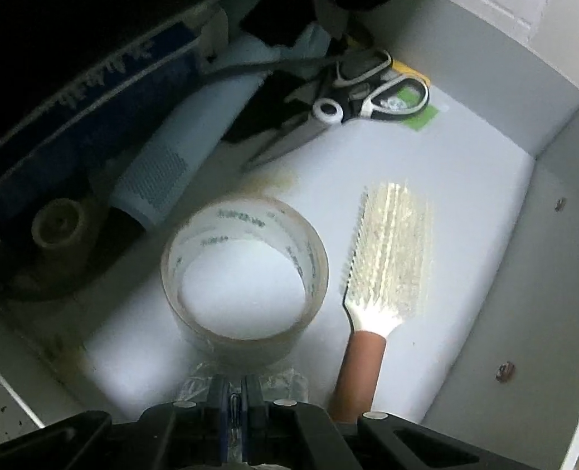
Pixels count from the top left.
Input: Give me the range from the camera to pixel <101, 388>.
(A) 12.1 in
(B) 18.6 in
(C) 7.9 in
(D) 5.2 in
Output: (C) 7.9 in
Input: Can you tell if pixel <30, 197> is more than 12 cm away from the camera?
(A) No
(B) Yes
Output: (B) Yes
